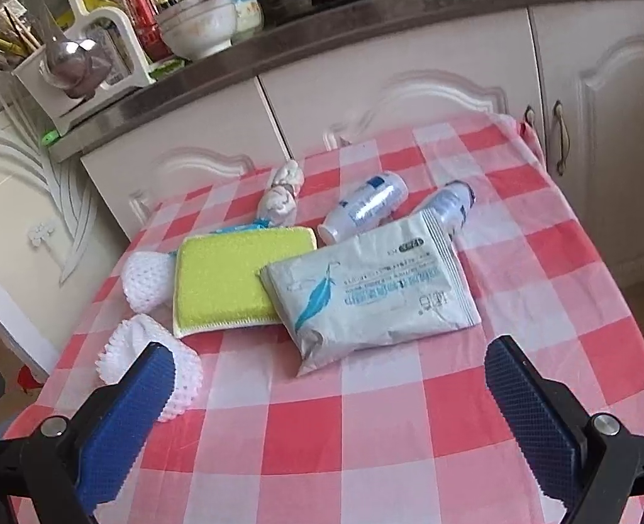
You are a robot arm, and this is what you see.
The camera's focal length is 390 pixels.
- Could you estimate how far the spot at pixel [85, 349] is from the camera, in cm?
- About 39.7 centimetres
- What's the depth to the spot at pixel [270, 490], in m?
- About 0.214 metres
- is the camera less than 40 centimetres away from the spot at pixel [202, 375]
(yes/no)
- Yes
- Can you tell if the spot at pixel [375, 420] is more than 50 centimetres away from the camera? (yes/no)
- No
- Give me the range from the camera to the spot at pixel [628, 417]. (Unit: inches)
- About 6.2 inches
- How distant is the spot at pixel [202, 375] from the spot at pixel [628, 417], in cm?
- About 30.8 centimetres
